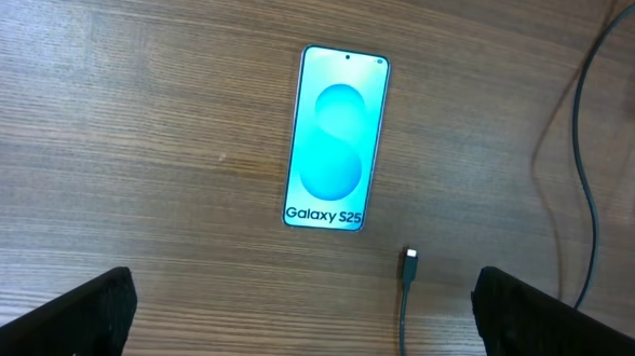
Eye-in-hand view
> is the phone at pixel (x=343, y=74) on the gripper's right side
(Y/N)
Y
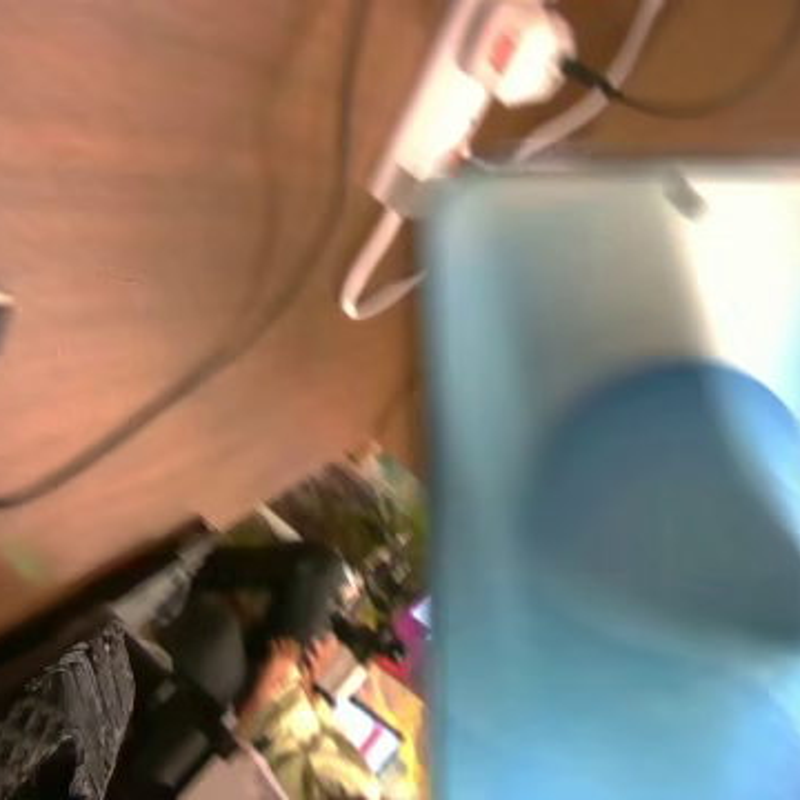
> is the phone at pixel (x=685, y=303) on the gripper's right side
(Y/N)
Y
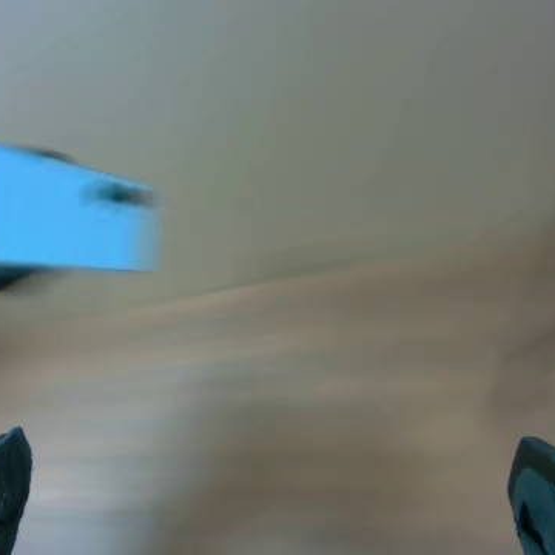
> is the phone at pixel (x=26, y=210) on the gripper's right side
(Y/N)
N
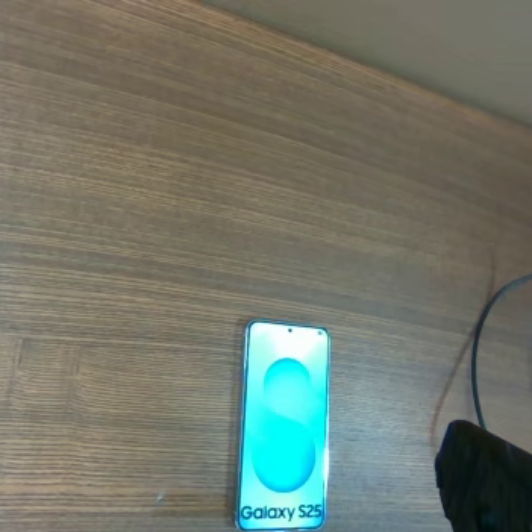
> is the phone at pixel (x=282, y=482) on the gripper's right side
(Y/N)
Y
